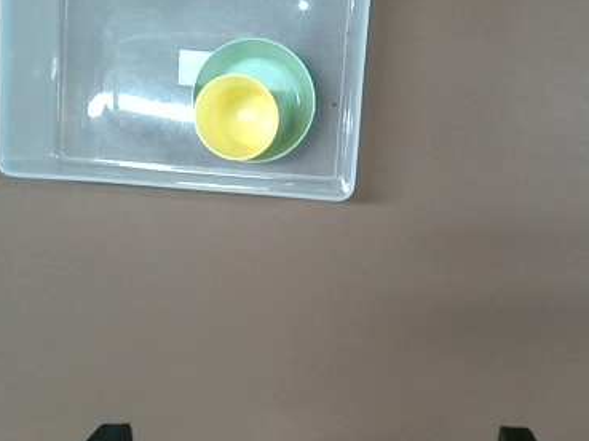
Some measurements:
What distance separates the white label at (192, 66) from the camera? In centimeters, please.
~65.4 cm
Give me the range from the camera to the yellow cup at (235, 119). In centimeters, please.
~59.4 cm
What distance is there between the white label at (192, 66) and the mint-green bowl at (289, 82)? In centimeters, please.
~10.4 cm
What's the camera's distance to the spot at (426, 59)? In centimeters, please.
~63.8 cm
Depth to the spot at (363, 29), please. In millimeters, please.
~553 mm
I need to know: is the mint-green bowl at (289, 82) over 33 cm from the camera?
yep
